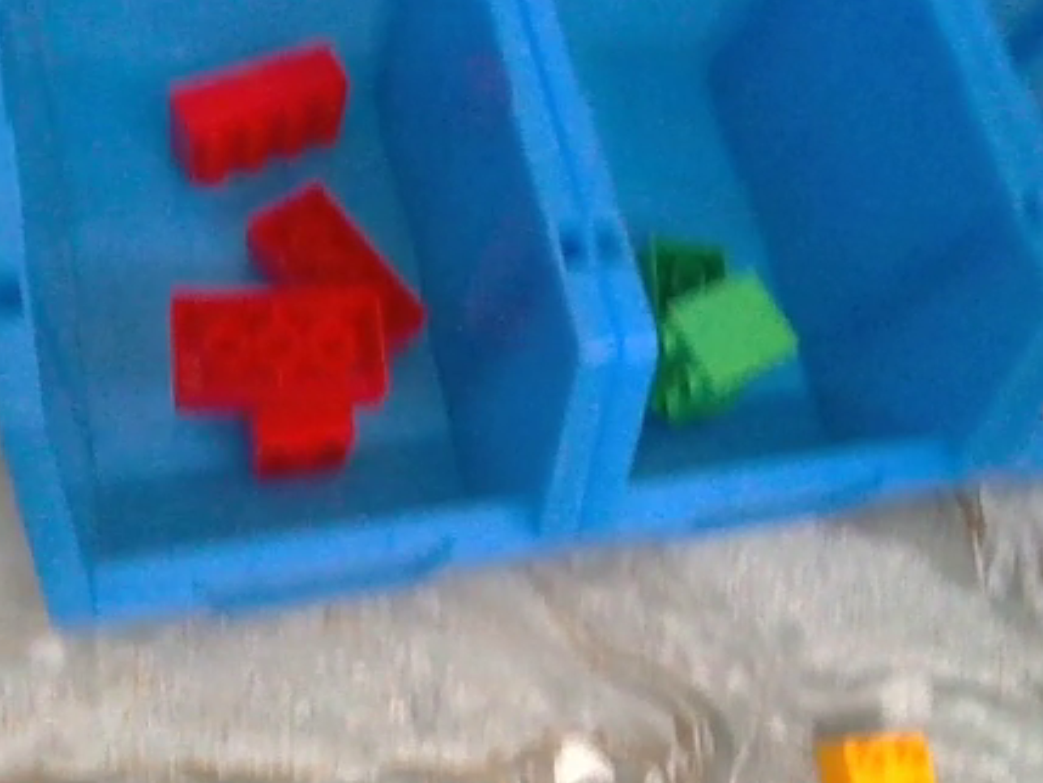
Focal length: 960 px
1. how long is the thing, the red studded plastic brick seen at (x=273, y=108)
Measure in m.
Approx. 0.065 metres
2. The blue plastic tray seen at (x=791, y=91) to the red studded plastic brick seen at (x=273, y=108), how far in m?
Approx. 0.199 metres
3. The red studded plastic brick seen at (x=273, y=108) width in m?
Approx. 0.033 metres
